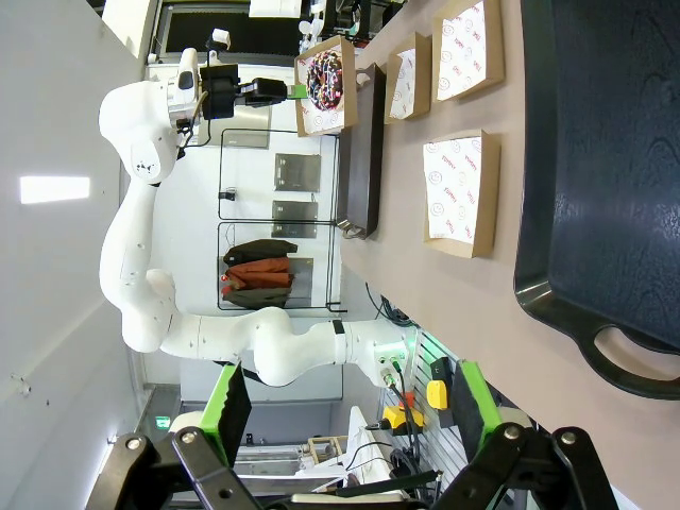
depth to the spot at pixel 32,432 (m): 1.7
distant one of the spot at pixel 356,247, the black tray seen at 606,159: spot at pixel 356,247
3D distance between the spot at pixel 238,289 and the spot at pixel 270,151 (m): 1.6
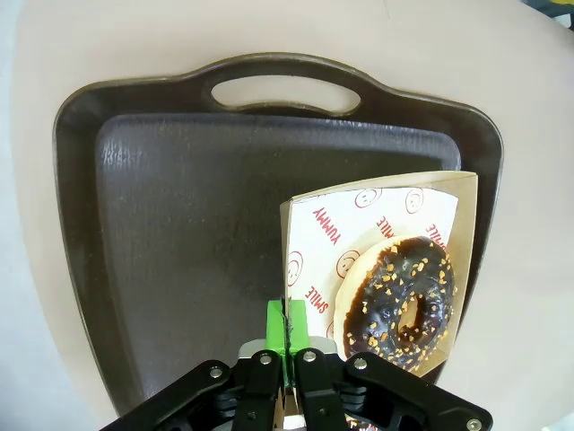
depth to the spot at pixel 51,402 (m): 0.3
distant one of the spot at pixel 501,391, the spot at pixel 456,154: spot at pixel 501,391
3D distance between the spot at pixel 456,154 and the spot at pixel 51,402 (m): 0.5
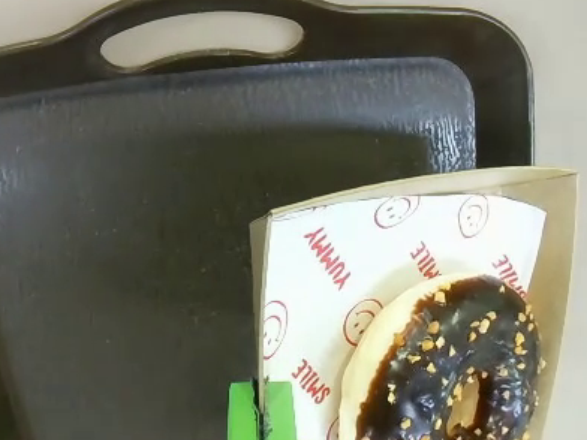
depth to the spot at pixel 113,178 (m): 0.2
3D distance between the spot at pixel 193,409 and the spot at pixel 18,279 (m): 0.1
